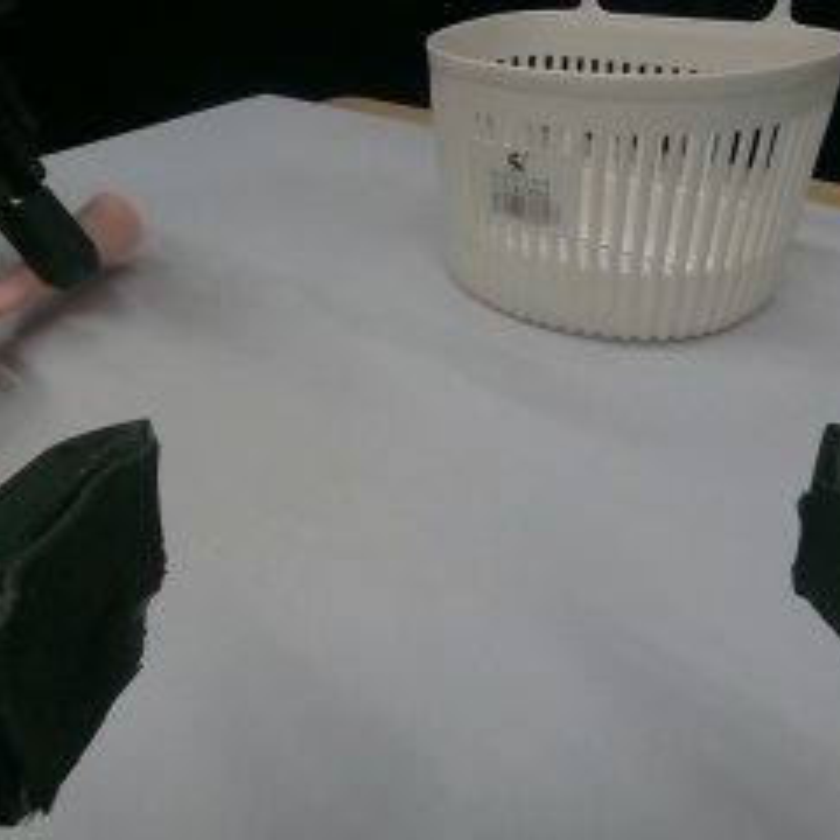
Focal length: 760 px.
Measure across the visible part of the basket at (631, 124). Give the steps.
True size ≈ 13.6 cm
Edges: (442, 169), (810, 169)
Size in the image = 810 − 442 = 368 px
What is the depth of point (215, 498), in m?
0.240
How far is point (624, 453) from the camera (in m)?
0.247
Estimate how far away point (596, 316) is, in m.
0.296
